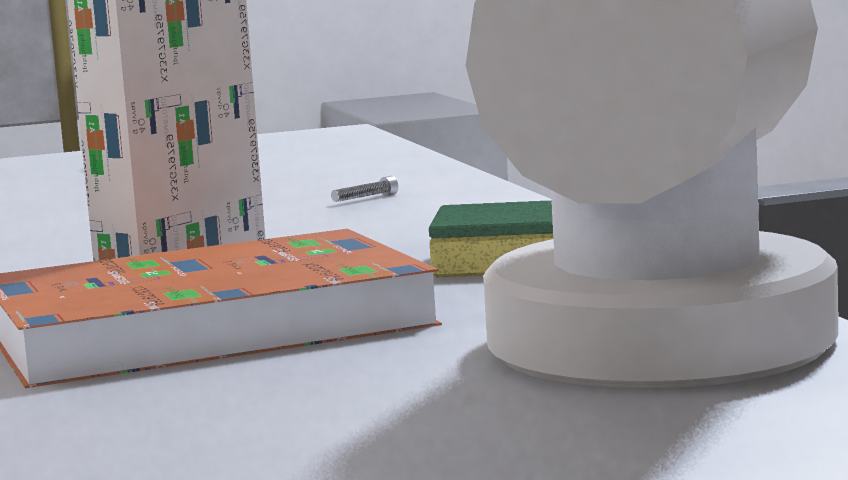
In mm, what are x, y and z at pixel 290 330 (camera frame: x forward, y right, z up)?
(723, -56, -38)

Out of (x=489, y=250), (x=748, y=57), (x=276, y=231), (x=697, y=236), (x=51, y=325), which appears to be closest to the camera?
(x=748, y=57)

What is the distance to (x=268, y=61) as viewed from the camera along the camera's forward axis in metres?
4.59

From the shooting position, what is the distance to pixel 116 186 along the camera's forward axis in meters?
0.83

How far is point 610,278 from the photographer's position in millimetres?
652

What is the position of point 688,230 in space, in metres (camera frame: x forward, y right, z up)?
(0.642, 0.099, 0.004)

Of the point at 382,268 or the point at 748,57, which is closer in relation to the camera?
the point at 748,57

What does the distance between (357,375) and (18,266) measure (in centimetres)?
33.6

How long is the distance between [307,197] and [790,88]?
0.49m

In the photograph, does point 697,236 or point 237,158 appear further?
point 237,158

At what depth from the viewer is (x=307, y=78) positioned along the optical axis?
462.8cm

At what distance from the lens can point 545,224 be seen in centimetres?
83.2

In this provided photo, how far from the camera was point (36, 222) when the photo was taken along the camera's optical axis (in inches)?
42.78

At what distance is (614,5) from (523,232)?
0.776 feet

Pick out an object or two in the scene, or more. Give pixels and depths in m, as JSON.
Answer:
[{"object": "book", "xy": [207, 304], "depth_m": 0.708}]

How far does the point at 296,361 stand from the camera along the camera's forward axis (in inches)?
27.55

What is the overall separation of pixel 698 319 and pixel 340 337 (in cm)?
17.5

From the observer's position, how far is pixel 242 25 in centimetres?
87.2
